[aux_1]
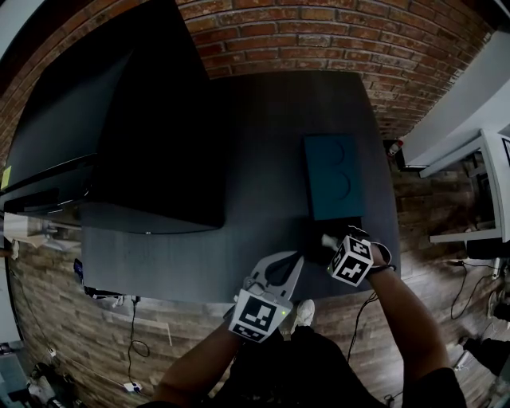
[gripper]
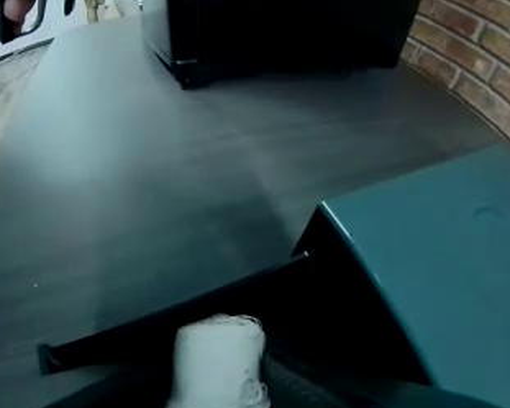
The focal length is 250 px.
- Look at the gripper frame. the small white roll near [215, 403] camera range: 8cm
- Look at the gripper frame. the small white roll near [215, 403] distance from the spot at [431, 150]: 35cm
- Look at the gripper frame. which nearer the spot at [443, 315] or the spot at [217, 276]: the spot at [443, 315]
